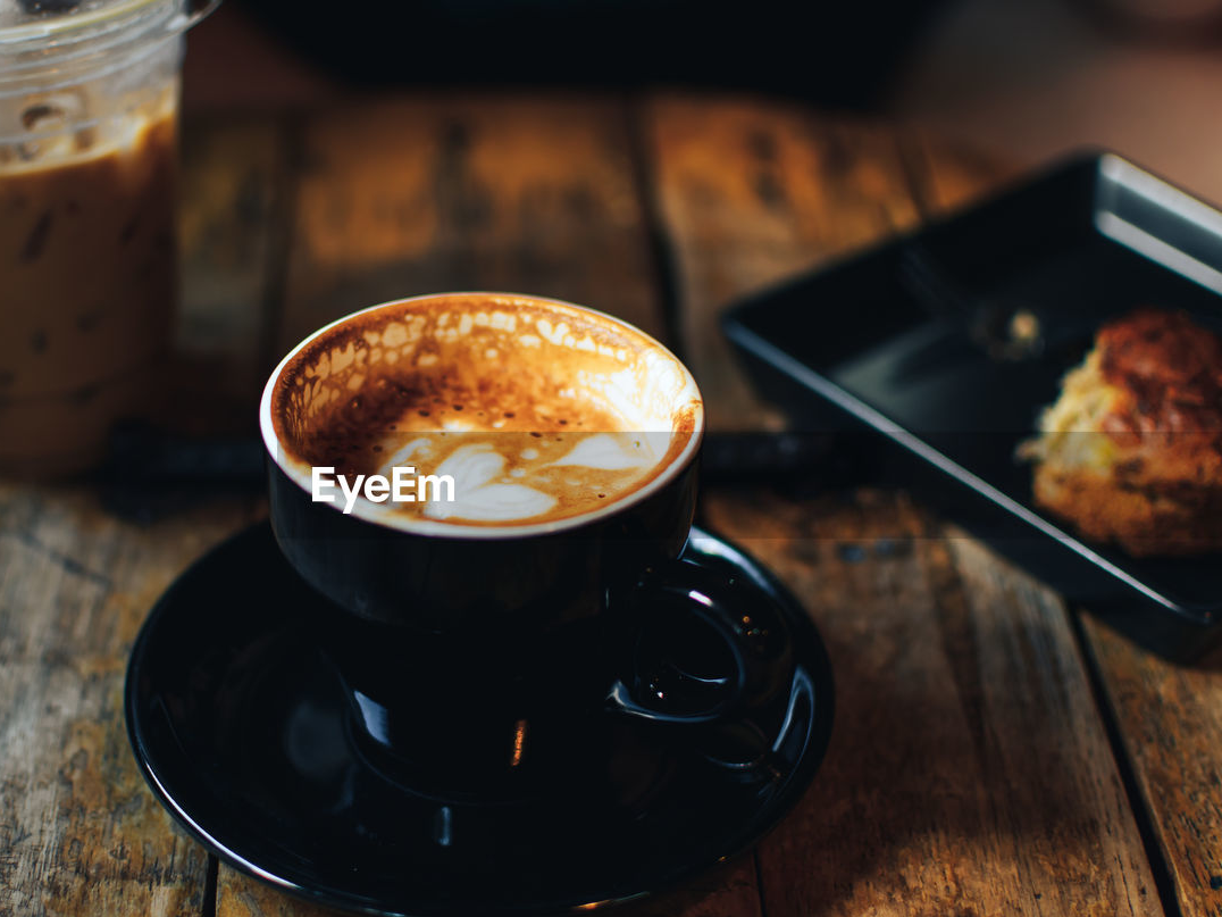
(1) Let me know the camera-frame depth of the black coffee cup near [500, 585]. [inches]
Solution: 13.2 in.
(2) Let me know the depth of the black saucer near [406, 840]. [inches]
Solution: 14.2 in.
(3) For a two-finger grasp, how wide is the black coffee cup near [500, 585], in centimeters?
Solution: 9.6 cm.
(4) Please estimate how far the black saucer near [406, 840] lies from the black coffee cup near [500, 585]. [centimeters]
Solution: 6.5 cm.
